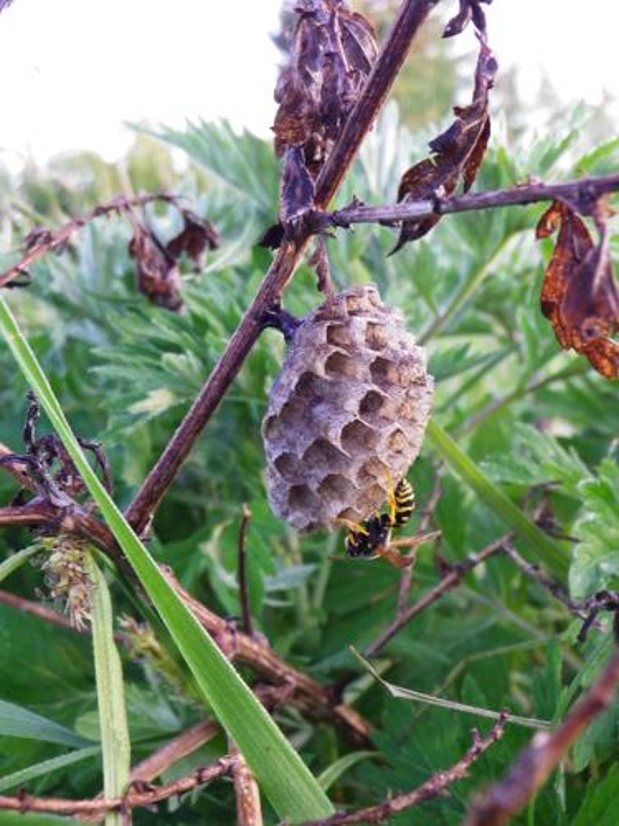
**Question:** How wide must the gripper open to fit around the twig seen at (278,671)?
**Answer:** 0.005 m

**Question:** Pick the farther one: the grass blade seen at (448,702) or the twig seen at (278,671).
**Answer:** The twig

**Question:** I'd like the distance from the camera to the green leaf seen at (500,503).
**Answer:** 0.293 m

